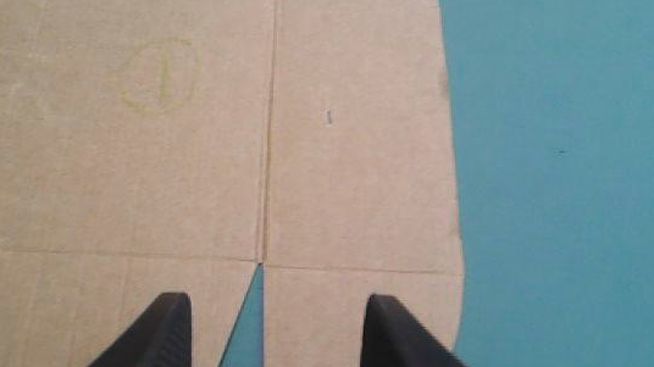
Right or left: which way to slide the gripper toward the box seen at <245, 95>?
left

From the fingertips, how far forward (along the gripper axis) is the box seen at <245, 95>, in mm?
238

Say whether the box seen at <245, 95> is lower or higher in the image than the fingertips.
higher

